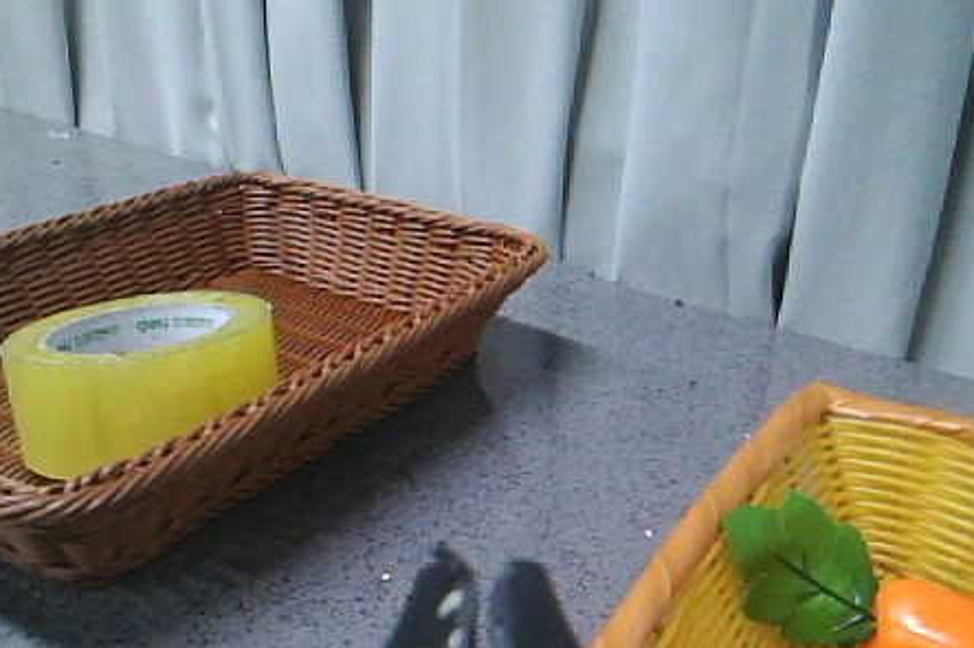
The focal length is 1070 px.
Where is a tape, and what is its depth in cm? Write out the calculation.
Location: (113, 378)
Edges: (12, 408), (276, 342)
Apparent size = √((276 - 12)² + (408 - 342)²) = 272 px
Real size ≈ 10.7 cm
Distance from the camera = focal length × real size / apparent size = 1070 × 10.7 / 272 = 42.1 cm
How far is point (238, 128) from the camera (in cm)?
88.9
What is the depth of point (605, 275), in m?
0.742
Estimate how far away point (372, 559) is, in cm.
43.5
